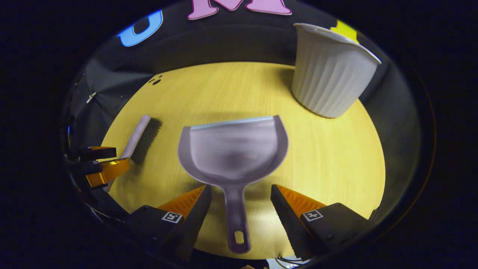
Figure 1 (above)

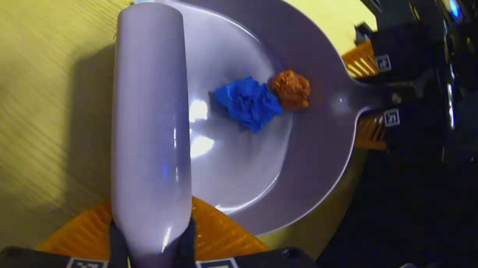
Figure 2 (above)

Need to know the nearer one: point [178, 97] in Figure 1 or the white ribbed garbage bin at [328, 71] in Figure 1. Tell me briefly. Should be the white ribbed garbage bin at [328, 71] in Figure 1.
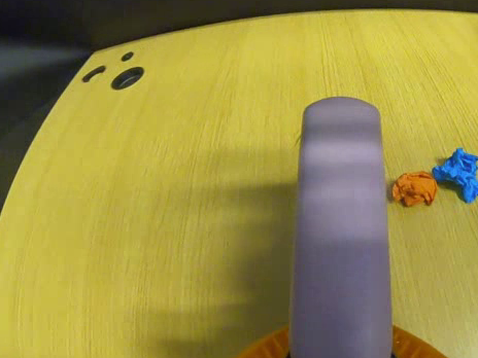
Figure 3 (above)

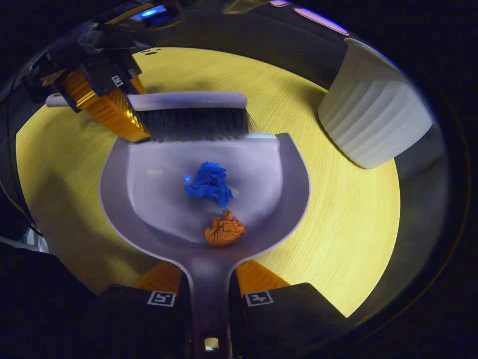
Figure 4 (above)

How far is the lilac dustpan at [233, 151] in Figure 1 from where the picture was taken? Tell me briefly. 21.2 centimeters from the camera.
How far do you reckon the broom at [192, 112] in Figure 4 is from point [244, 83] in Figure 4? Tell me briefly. 20.7 centimeters or so.
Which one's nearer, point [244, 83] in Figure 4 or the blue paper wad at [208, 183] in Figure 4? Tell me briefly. The blue paper wad at [208, 183] in Figure 4, by the look of it.
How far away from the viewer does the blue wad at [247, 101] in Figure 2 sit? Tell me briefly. The depth is 19.9 centimeters.
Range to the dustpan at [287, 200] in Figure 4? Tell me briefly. Around 15.6 centimeters.
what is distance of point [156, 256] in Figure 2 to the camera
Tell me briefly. Around 9.8 centimeters.
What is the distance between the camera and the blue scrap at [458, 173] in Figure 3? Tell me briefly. Around 22.6 centimeters.
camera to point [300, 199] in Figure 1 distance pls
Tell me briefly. 9.4 centimeters or so.
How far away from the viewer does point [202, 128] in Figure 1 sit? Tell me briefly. The depth is 23.4 centimeters.
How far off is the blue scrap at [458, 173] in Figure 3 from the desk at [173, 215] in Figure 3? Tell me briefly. Estimated: 25.1 centimeters.
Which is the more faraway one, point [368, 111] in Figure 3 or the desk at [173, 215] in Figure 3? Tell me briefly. The desk at [173, 215] in Figure 3 sits farther back.
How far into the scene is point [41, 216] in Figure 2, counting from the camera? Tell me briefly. About 12.4 centimeters from the camera.
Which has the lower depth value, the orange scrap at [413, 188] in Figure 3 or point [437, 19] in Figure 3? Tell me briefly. The orange scrap at [413, 188] in Figure 3 is in front.
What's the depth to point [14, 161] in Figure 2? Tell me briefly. That's 11.4 centimeters.
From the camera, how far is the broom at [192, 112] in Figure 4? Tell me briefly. About 14.9 centimeters.
